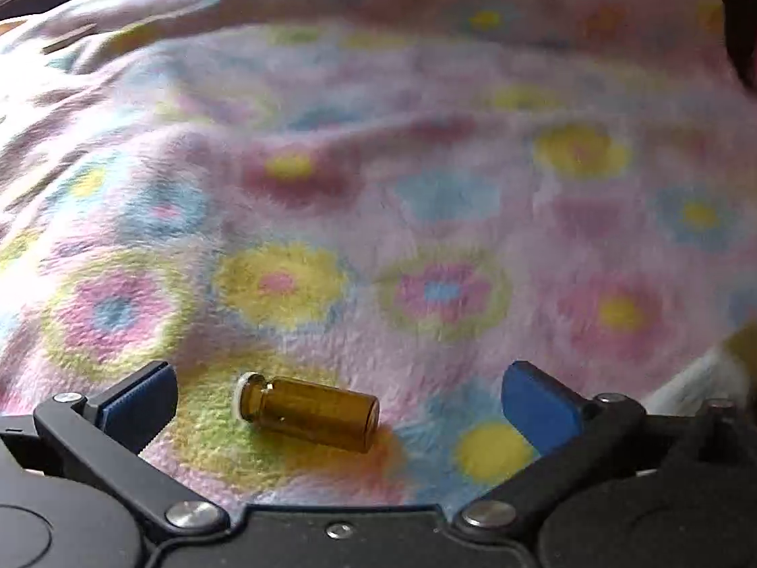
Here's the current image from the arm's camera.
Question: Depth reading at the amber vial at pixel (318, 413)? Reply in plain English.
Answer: Roughly 172 millimetres.

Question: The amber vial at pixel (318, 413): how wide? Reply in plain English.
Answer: 21 millimetres or so.

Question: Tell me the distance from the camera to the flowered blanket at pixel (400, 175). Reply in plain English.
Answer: Depth: 266 millimetres.

